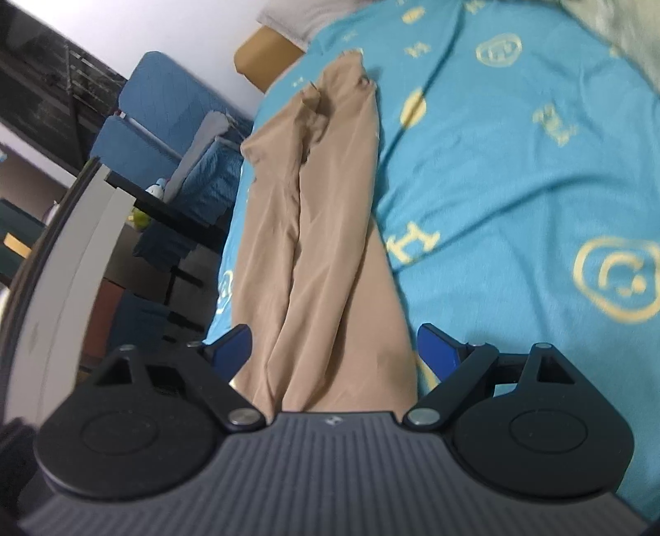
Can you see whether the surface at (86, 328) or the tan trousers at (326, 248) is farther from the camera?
surface at (86, 328)
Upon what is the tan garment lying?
The tan garment is lying on a blue sheet with yellow designs.
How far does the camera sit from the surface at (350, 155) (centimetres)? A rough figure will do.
34
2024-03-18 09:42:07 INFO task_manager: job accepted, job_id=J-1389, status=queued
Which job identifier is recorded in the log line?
The job identifier recorded in the log line is J-1389.
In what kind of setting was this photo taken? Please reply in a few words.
A room with a bed
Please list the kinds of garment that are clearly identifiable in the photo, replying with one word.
Trousers
